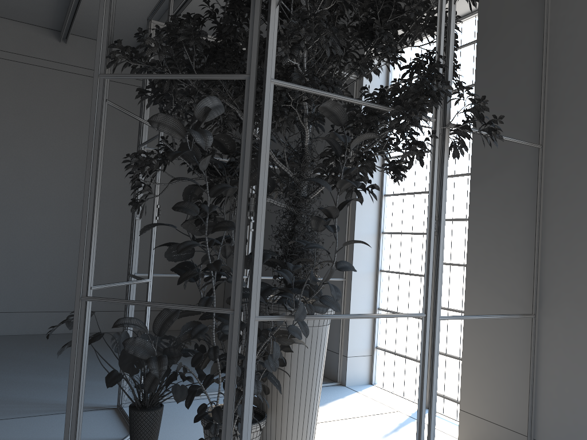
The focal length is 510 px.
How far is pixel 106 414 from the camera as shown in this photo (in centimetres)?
416

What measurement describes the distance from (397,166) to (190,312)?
1.81 meters

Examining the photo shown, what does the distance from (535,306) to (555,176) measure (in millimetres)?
868

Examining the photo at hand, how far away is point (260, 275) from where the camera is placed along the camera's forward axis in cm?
236

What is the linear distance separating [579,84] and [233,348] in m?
2.72

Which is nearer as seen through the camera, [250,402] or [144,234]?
[250,402]

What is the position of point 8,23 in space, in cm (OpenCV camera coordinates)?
(-391, -270, 698)

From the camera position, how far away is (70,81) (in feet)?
24.2

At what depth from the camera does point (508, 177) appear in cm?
365

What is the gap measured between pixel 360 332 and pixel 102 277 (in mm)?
4115

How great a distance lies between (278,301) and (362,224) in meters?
2.41

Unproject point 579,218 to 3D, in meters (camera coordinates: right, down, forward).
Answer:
(1.79, -0.01, 3.18)

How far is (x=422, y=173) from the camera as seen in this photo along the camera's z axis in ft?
17.1

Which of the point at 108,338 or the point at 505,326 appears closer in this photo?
the point at 505,326

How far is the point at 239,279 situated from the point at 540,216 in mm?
2198

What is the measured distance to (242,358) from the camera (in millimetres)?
3043

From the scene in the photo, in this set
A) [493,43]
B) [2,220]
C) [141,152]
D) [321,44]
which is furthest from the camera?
[2,220]

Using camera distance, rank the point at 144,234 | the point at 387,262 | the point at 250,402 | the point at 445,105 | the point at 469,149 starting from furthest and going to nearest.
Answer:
the point at 144,234, the point at 387,262, the point at 469,149, the point at 445,105, the point at 250,402

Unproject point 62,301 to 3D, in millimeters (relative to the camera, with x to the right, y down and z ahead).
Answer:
(-3307, 1163, 7287)

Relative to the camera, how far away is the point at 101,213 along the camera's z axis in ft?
24.8

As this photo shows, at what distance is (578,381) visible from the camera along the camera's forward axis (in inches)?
122

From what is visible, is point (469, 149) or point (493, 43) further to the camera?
point (469, 149)

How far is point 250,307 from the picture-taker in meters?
2.33
